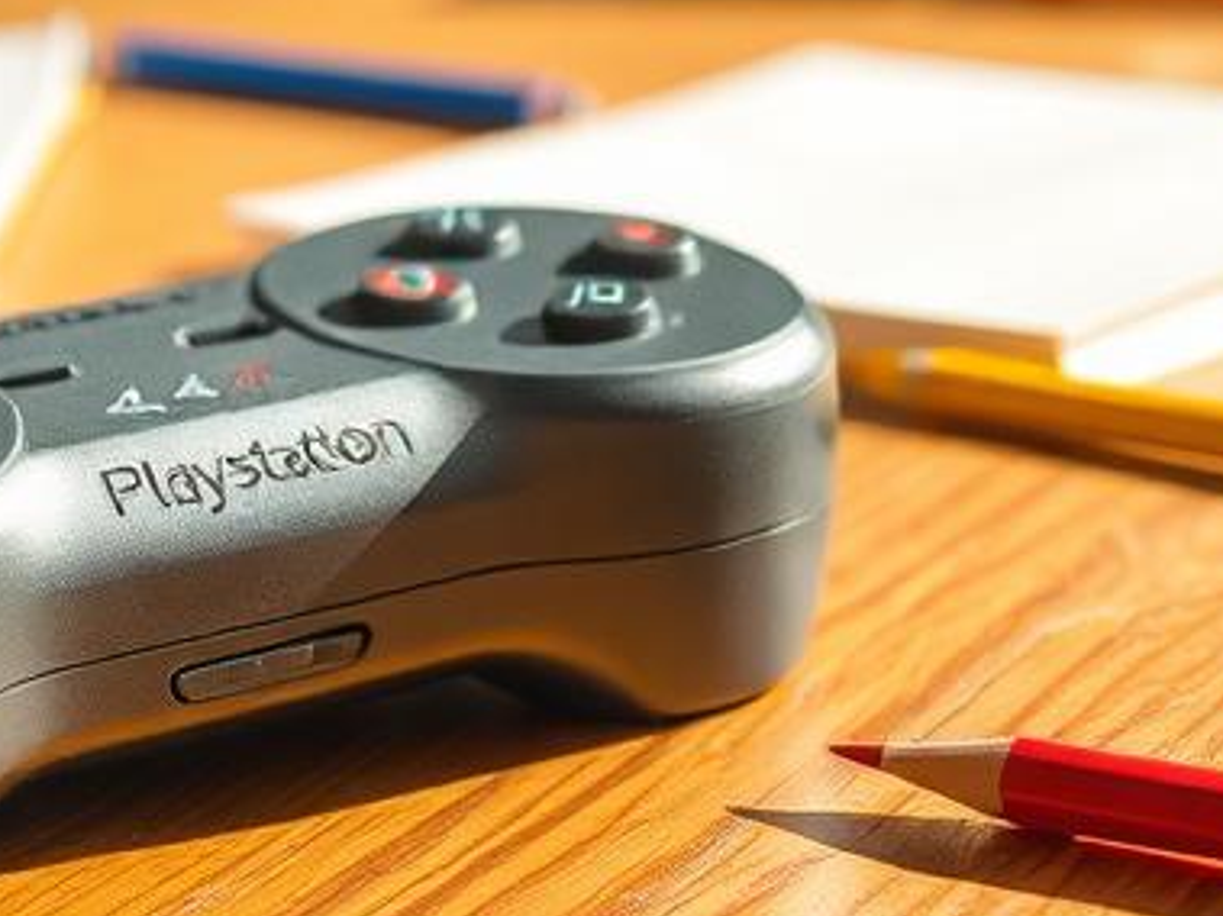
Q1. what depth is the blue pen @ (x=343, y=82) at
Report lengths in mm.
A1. Depth: 1028 mm.

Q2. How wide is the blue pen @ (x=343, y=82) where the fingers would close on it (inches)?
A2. 0.4 in

